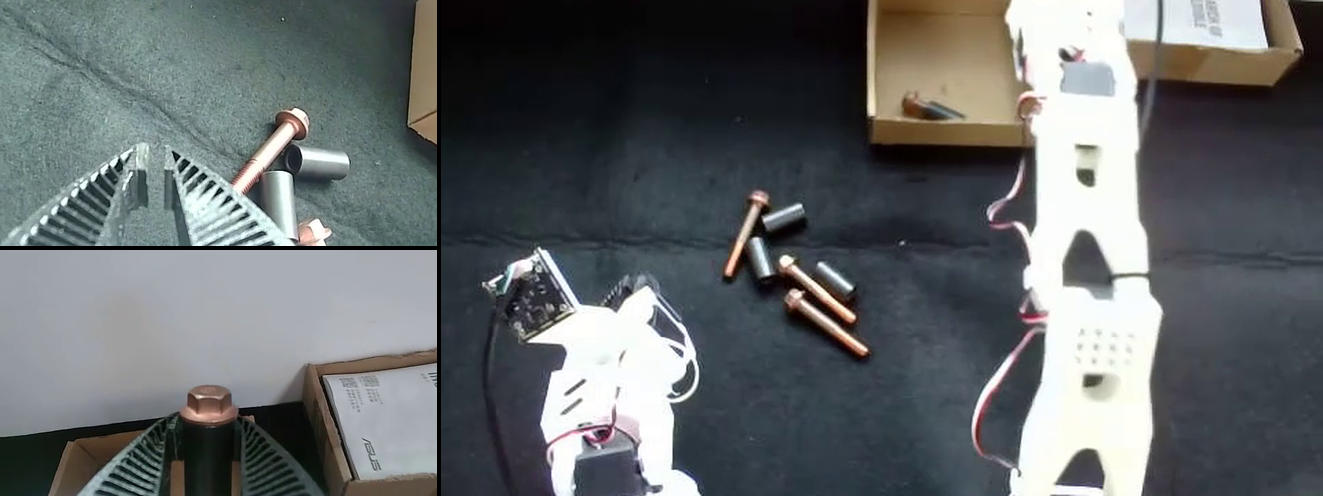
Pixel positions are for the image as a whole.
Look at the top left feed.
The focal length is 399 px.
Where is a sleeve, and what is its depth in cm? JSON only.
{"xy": [319, 162], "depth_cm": 20.8}
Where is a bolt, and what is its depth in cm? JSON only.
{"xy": [269, 150], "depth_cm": 20.5}
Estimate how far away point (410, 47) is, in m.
0.318
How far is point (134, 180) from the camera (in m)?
0.116
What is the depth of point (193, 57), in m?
0.225
